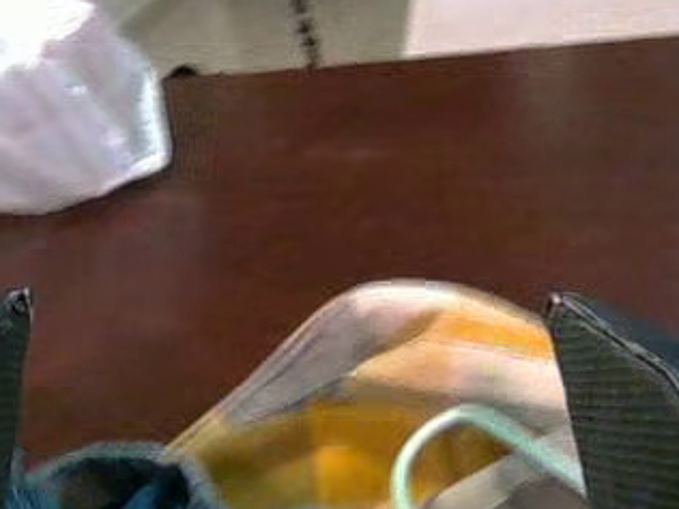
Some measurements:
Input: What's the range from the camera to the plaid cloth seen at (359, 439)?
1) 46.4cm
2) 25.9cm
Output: 2
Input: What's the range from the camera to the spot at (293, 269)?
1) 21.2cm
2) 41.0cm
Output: 2
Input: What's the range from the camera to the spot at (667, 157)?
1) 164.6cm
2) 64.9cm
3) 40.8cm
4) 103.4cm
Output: 3
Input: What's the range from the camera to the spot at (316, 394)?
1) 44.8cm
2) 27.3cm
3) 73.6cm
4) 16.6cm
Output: 2
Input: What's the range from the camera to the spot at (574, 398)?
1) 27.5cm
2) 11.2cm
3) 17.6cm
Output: 2
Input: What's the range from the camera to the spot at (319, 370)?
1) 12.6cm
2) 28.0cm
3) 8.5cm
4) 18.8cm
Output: 2
